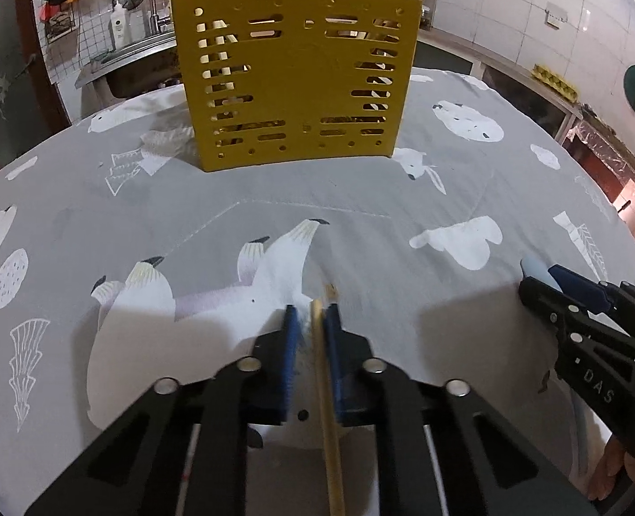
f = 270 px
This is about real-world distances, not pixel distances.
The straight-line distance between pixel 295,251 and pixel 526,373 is 15.2 cm.
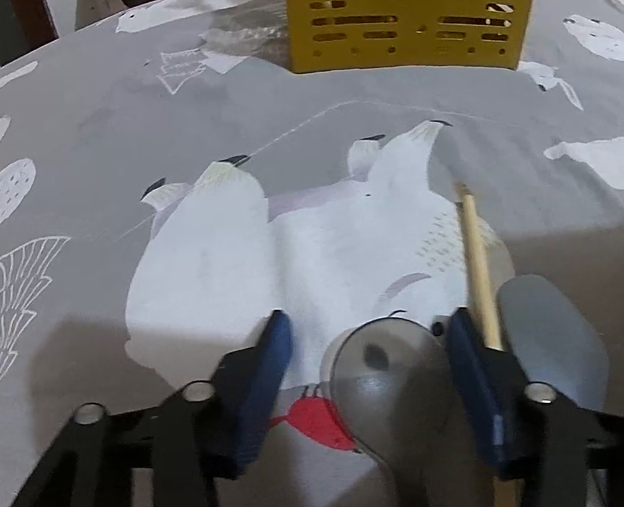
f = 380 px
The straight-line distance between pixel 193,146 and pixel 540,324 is 17.4 cm.
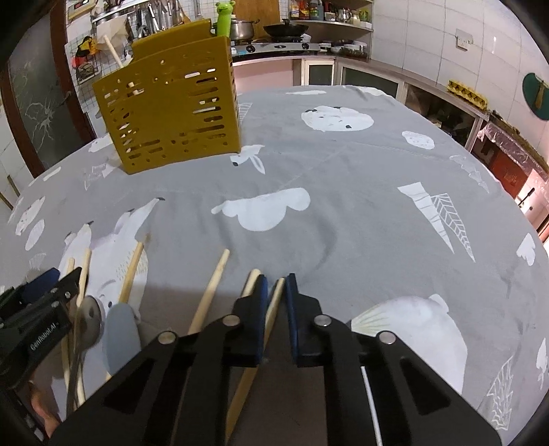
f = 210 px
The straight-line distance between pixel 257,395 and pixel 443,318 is 12.4 cm.
